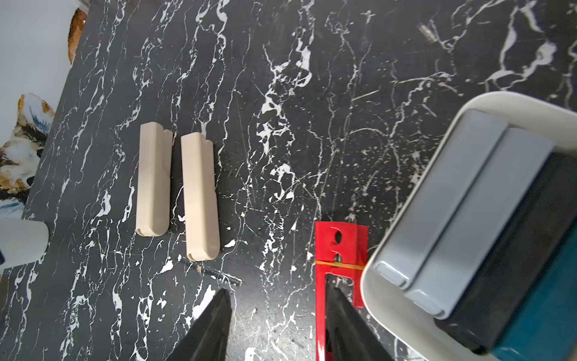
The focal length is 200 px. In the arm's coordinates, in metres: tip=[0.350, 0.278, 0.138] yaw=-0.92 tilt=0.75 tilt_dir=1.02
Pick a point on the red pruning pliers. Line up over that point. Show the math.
Red pruning pliers: at (339, 249)
Spot straight below the gripper: (317, 264)
Error right in the image ≈ 0.020 m
Error up in the image ≈ 0.013 m
Image right, in the arm's axes = (cos(yaw), sin(yaw)) = (cos(-0.92), sin(-0.92)) = (0.606, -0.796)
Image up, in the arm's axes = (-sin(yaw), cos(yaw)) = (0.796, 0.606)
Move = error right · image right + error up · image up = 0.020 · (0.606, -0.796) + 0.013 · (0.796, 0.606) = (0.022, -0.008) m
Goal = tip + move = (0.350, 0.278) + (0.022, -0.008) = (0.372, 0.270) m
Length of the move = √(0.022² + (-0.008)²) = 0.023 m
Already lined up (within 0.02 m)? 0.023 ≥ 0.02, so no
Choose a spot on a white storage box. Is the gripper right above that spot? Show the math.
White storage box: at (383, 297)
Spot straight below the gripper: (317, 264)
Error right in the image ≈ 0.054 m
Error up in the image ≈ -0.020 m
Image right, in the arm's axes = (cos(yaw), sin(yaw)) = (cos(-0.92), sin(-0.92)) = (0.606, -0.796)
Image up, in the arm's axes = (-sin(yaw), cos(yaw)) = (0.796, 0.606)
Move = error right · image right + error up · image up = 0.054 · (0.606, -0.796) + (-0.020) · (0.796, 0.606) = (0.017, -0.055) m
Goal = tip + move = (0.350, 0.278) + (0.017, -0.055) = (0.367, 0.223) m
Length of the move = √(0.017² + (-0.055)²) = 0.058 m
Lined up (within 0.02 m)? 0.058 ≥ 0.02, so no
